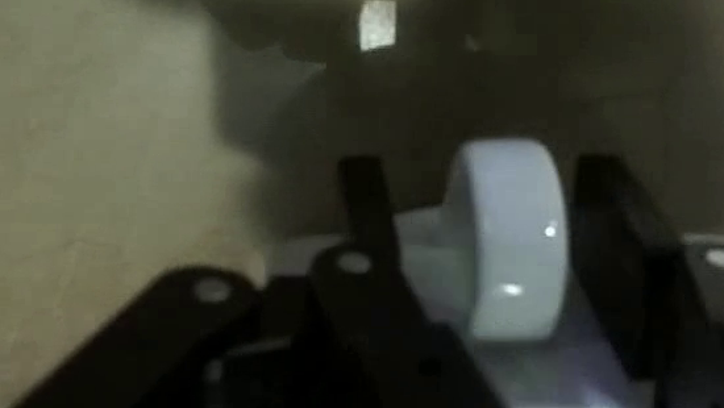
how far away is the surface at (274, 207) from the camera in this shot
Use mm. A rough figure will do. Format: JSON -> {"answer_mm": 202}
Based on this photo, what's the distance between the surface at (369, 50) and the surface at (274, 207), in mm? A rough figure will do. Format: JSON -> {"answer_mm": 40}
Find the depth of the surface at (55, 198). Use mm. A rough figure will do. Format: JSON -> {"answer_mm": 198}
Is the surface at (512, 328) or is the surface at (369, 50) the farther one from the camera? Format: JSON -> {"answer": "surface at (369, 50)"}
camera to the surface at (577, 137) distance pls
Use mm. A rough figure will do. Format: JSON -> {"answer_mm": 198}
What is the distance between the camera and the surface at (45, 128), in mm? A rough figure will do. Format: JSON -> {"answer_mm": 190}
The surface at (262, 32) — depth, in mm? A rough figure will do. Format: JSON -> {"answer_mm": 182}
